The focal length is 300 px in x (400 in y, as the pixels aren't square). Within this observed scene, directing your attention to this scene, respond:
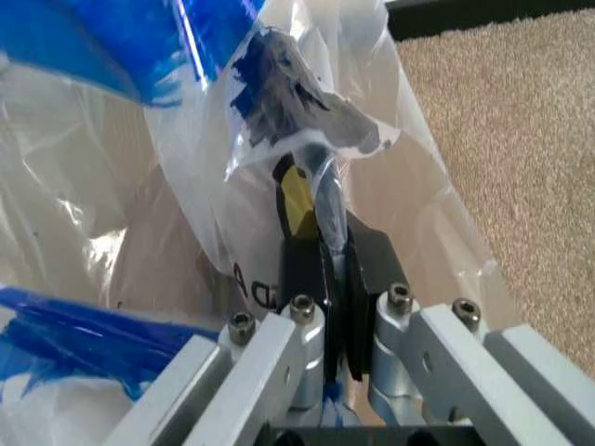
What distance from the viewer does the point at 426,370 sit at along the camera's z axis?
3.12 inches

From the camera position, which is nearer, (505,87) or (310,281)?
(310,281)

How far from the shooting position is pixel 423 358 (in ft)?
0.26

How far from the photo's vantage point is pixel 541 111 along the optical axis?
0.36 metres

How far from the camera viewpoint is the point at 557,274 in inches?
12.26

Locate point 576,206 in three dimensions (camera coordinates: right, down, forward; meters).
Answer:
(0.308, -0.016, 0.324)

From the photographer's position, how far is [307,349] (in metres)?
0.09

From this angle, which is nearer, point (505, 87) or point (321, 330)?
point (321, 330)

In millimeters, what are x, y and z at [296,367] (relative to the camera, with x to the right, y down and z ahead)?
(1, 28, 81)

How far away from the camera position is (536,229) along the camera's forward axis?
1.079 ft

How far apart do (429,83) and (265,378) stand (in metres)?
0.44

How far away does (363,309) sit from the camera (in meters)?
0.10

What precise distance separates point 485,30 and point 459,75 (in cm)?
6.5

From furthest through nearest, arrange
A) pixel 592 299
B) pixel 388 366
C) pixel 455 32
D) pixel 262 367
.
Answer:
pixel 455 32 → pixel 592 299 → pixel 388 366 → pixel 262 367

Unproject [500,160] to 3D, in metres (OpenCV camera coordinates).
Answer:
(0.250, -0.060, 0.361)

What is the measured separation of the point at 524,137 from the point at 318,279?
386mm

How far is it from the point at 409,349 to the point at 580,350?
324 mm

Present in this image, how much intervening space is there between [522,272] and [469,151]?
0.12m

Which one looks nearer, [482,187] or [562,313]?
[562,313]

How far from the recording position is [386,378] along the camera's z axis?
94 mm

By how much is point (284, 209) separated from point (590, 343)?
1.123 feet

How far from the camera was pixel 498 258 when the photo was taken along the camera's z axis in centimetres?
33.0

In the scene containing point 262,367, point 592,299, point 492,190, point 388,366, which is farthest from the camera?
point 492,190
